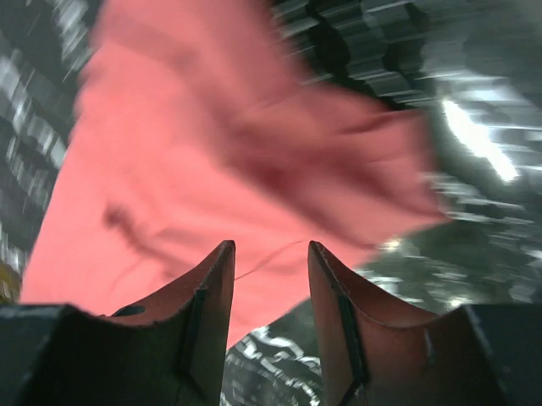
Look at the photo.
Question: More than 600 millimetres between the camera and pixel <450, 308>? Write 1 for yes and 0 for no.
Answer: 0

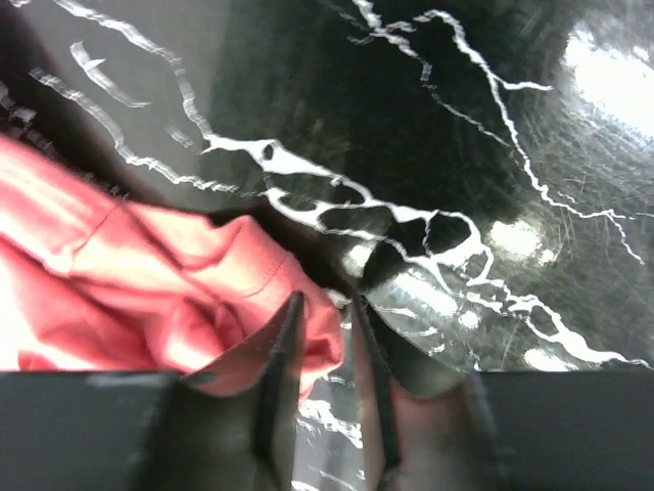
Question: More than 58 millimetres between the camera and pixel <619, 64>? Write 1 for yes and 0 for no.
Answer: 1

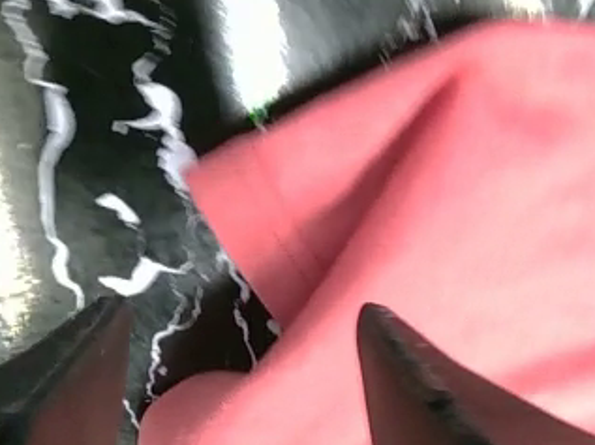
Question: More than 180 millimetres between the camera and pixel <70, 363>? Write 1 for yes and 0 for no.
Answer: 0

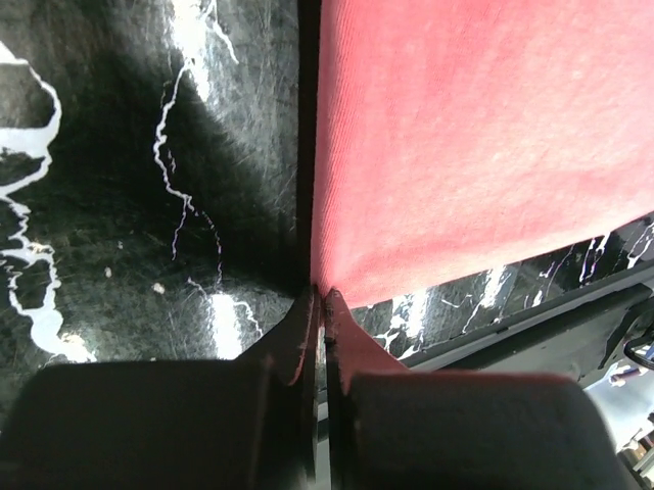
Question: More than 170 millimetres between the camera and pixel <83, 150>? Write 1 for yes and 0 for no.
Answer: 0

